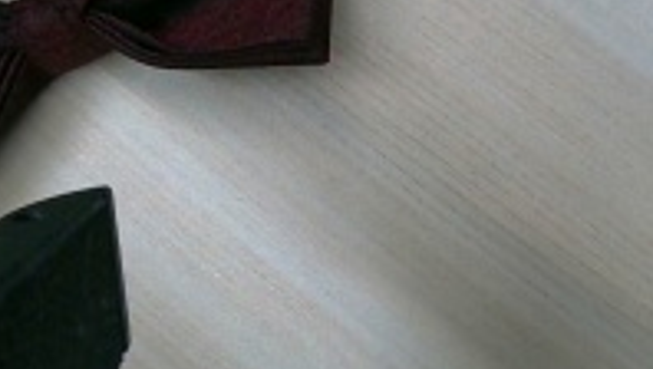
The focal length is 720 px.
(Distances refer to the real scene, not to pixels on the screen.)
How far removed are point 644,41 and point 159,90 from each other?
0.351ft

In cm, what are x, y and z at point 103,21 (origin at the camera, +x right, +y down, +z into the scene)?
(-4.5, -3.4, 15.3)

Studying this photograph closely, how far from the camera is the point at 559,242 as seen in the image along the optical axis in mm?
147

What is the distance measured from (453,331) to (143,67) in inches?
3.59

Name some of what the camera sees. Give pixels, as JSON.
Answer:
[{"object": "bow tie", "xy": [64, 4]}]

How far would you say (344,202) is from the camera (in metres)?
0.157

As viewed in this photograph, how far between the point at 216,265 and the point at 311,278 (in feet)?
0.072

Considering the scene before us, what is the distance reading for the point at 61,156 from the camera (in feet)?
0.566

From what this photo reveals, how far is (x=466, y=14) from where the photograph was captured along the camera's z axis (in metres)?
0.151

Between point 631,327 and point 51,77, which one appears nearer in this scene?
point 631,327

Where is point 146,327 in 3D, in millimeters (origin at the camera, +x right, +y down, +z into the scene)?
(-40, 32, 168)

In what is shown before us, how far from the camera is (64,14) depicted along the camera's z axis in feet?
0.515

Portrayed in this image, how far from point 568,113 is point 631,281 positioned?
37 mm

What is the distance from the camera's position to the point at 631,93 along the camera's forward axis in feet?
0.471

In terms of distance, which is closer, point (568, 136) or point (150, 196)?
point (568, 136)

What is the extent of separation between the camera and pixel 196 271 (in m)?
0.165

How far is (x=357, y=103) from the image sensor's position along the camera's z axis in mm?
157
